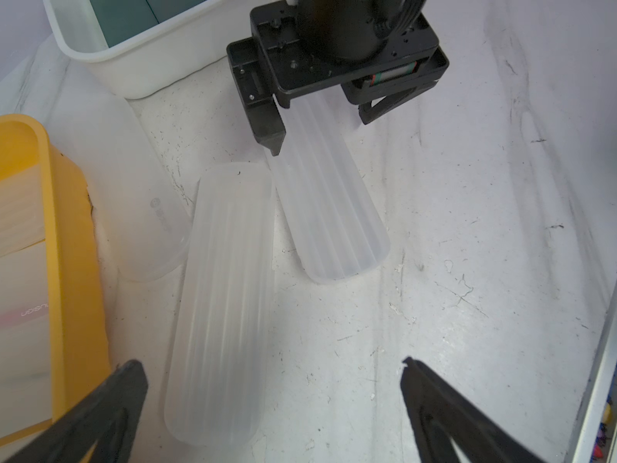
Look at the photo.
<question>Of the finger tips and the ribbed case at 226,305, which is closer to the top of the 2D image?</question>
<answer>The ribbed case at 226,305 is nearer the top of the 2D image than the finger tips.</answer>
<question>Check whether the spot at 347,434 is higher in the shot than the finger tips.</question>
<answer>No.</answer>
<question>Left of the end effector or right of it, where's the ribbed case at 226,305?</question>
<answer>The answer is left.</answer>
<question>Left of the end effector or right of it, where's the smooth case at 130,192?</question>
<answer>The answer is left.</answer>
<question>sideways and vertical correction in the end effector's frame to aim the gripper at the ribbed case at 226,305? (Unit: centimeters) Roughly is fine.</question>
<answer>The gripper should go 5 cm left and 7 cm down.</answer>
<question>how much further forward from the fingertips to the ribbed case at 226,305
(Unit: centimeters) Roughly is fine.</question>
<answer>Approx. 11 cm.</answer>
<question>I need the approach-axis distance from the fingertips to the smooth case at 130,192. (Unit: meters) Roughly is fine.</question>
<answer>Looks like 0.20 m.</answer>
